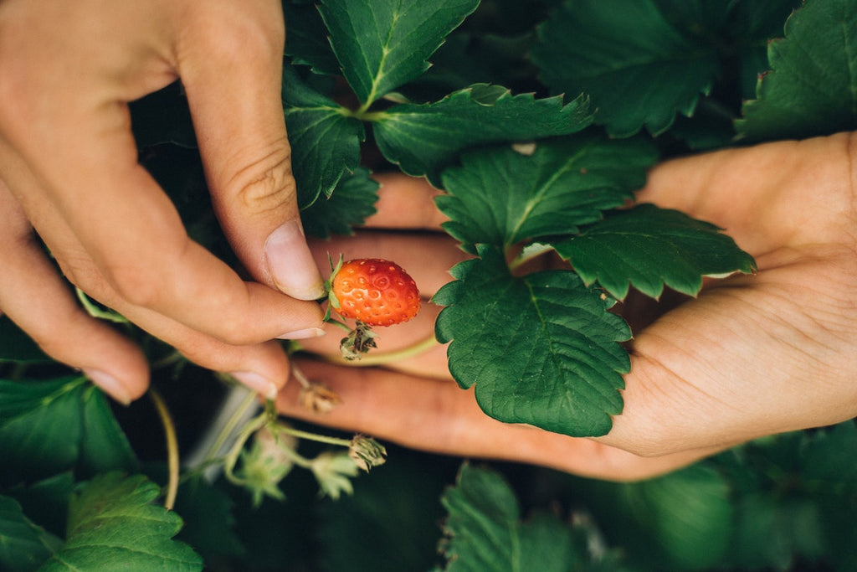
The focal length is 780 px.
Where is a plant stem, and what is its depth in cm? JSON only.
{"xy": [169, 448], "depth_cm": 17.5}
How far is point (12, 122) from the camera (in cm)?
11.9
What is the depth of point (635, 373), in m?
0.16
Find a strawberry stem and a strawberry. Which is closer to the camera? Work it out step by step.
Strawberry stem: pixel (387, 355), depth ≈ 18.6 cm
Strawberry: pixel (370, 300), depth ≈ 14.6 cm
Depths: 14.6 < 18.6
Closer to the camera: strawberry
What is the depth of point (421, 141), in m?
0.17
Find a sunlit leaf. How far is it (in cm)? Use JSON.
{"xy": [534, 346], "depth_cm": 15.4}
